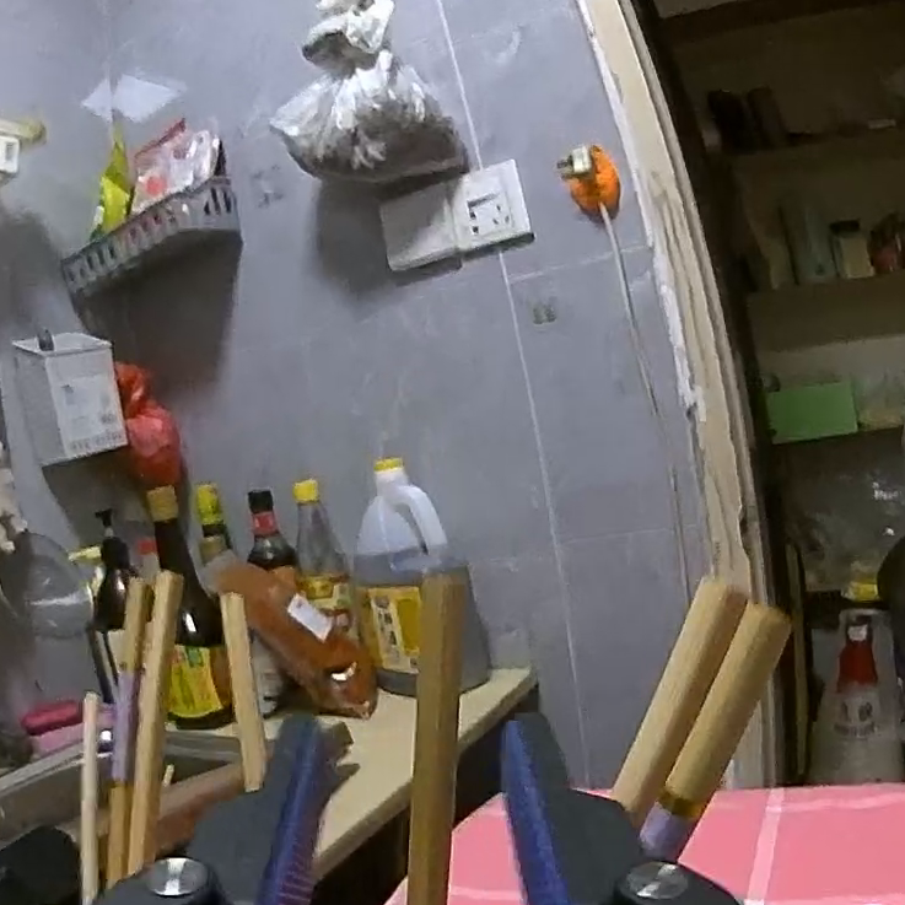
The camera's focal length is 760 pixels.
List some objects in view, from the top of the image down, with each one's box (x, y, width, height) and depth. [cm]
- white plastic basket: [61, 177, 178, 125], 87.4 cm
- clear plastic oil jug: [352, 458, 138, 237], 80.0 cm
- wooden chopstick: [126, 571, 57, 302], 22.6 cm

